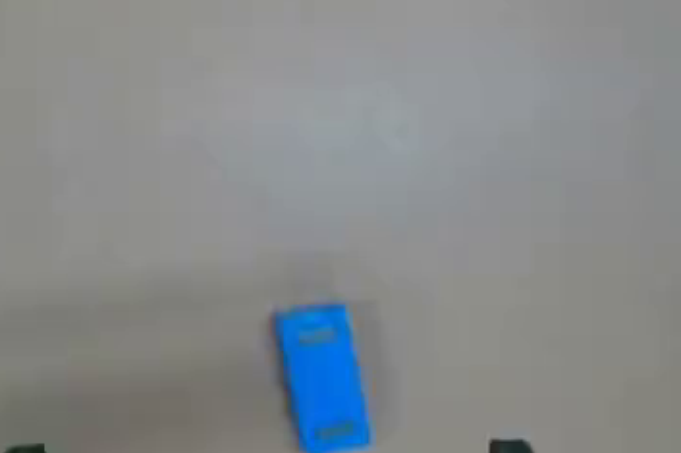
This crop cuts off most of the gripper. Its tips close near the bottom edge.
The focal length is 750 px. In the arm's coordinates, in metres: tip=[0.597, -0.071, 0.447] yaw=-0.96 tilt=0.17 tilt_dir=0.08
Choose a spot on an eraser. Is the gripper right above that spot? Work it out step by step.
Eraser: at (319, 380)
Going straight down, the gripper lands at: (260, 271)
Error right in the image ~ 0.043 m
Error up in the image ~ -0.079 m
Image right, in the arm's axes = (cos(yaw), sin(yaw)) = (cos(-0.96), sin(-0.96)) = (0.574, -0.819)
Image up, in the arm's axes = (-sin(yaw), cos(yaw)) = (0.819, 0.574)
Move = error right * image right + error up * image up = 0.043 * (0.574, -0.819) + (-0.079) * (0.819, 0.574) = (-0.040, -0.081) m
New position = tip + move = (0.597, -0.071) + (-0.040, -0.081) = (0.557, -0.152) m
Distance to move = sqrt((-0.040)**2 + (-0.081)**2) = 0.090 m
Lined up (within 0.02 m)? 0.090 >= 0.02, so no
